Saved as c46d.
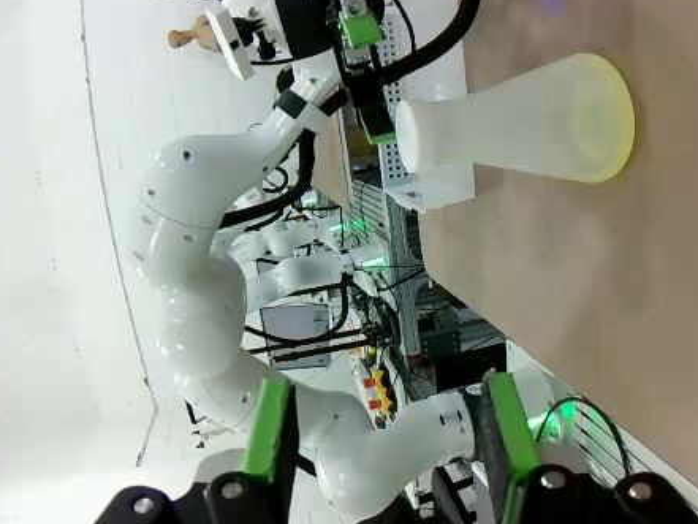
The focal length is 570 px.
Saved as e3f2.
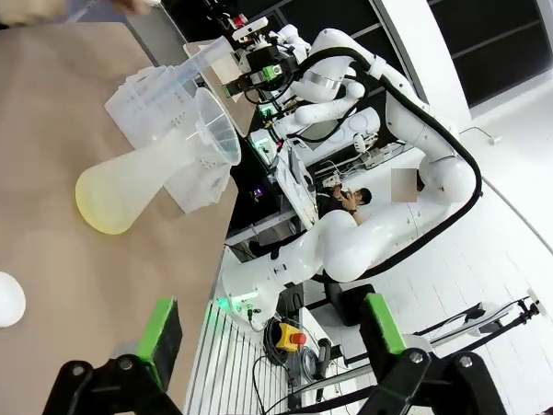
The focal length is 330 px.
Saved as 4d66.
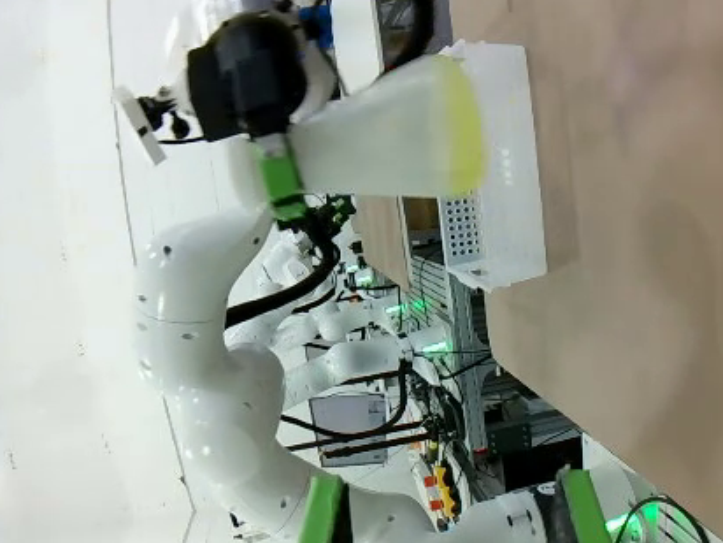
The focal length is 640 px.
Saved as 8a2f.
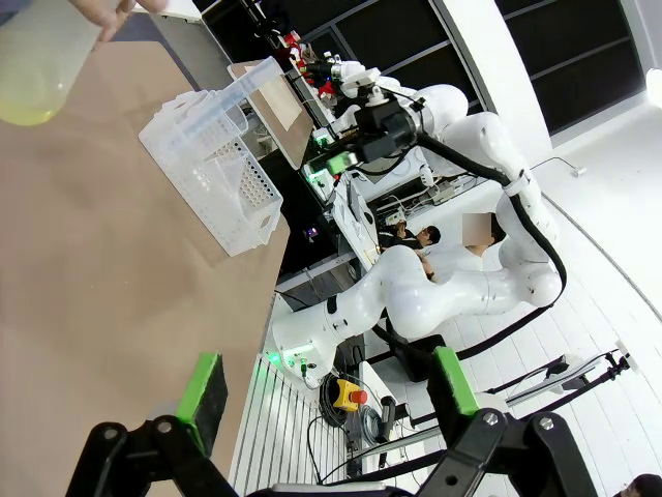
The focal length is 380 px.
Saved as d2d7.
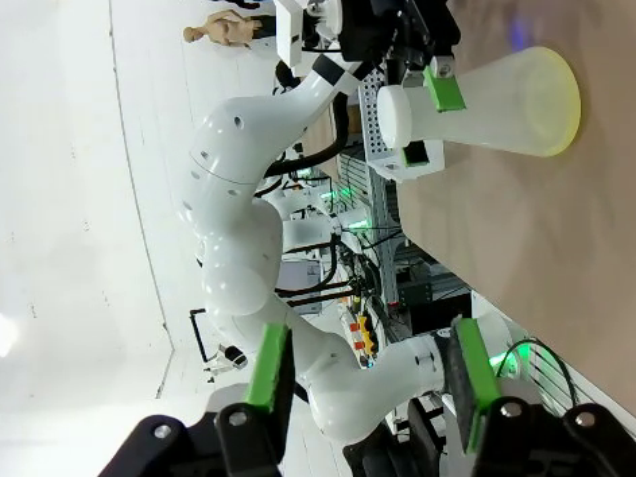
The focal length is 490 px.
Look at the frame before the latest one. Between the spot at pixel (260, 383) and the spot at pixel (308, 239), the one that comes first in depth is the spot at pixel (260, 383).
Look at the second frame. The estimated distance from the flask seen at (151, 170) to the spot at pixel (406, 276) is 10.3 feet.
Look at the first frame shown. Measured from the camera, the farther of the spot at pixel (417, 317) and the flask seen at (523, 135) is the spot at pixel (417, 317).
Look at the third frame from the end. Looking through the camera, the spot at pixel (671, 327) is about 1.5 feet away.
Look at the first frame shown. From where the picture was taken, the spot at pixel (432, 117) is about 1.2 feet away.
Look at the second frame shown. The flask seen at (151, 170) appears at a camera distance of 1.2 feet.
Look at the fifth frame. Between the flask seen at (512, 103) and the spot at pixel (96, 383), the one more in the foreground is the flask seen at (512, 103).
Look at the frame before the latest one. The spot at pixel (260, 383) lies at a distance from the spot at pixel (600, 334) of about 8.6 feet.
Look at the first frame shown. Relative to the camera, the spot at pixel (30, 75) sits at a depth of 13.1 feet.
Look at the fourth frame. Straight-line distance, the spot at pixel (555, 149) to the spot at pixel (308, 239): 12.0 feet.
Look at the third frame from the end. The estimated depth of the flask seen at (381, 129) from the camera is 1.4 feet.
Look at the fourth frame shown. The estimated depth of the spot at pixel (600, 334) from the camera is 7.3 feet.
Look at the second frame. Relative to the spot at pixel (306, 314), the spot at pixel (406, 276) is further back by 5.9 feet.
